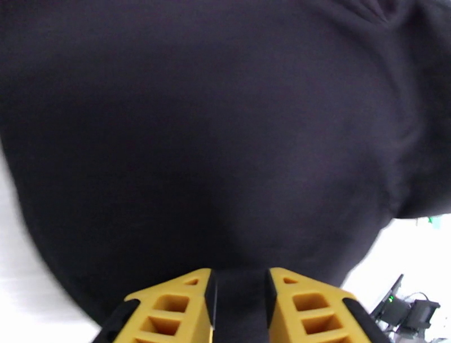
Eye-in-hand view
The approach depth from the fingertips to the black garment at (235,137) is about 3.0 centimeters.
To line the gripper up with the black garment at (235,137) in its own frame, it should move 0.2 centimeters left and 5.1 centimeters up.
